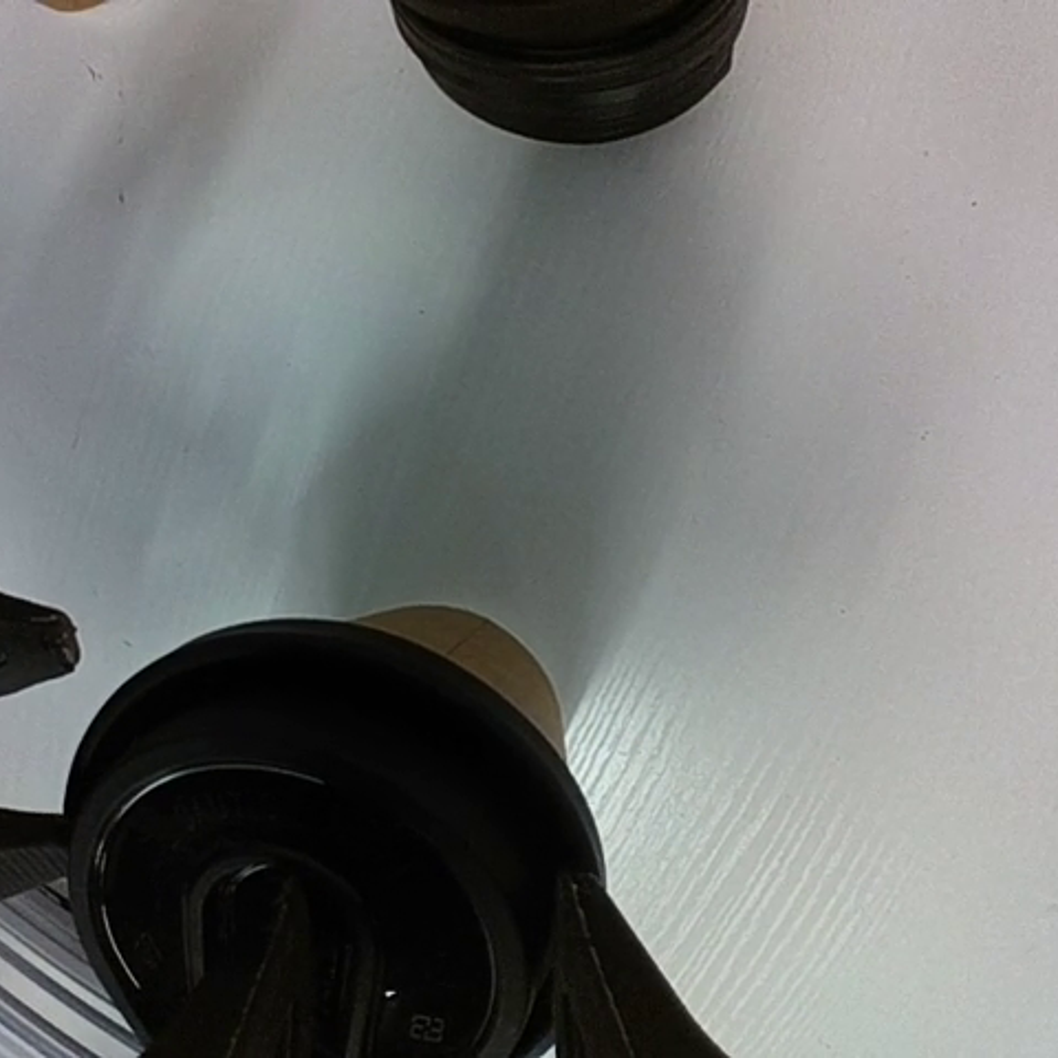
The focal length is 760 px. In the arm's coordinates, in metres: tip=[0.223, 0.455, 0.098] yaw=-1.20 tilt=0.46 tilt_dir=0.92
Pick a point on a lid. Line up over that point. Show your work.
Lid: pixel (333, 772)
Spot straight below the gripper: (433, 916)
Error right in the picture ~ -0.010 m
Error up in the picture ~ 0.023 m
Picture right, in the arm's axes = (cos(yaw), sin(yaw)) = (cos(-1.20), sin(-1.20)) = (0.362, -0.932)
Picture up, in the arm's axes = (-sin(yaw), cos(yaw)) = (0.932, 0.362)
Move = error right * picture right + error up * picture up = -0.010 * (0.362, -0.932) + 0.023 * (0.932, 0.362) = (0.018, 0.018) m
Target = tip + move = (0.223, 0.455) + (0.018, 0.018) = (0.241, 0.473) m
Distance to move = sqrt(0.018**2 + 0.018**2) = 0.025 m
Lined up before moving (within 0.02 m)? 0.025 >= 0.02, so no
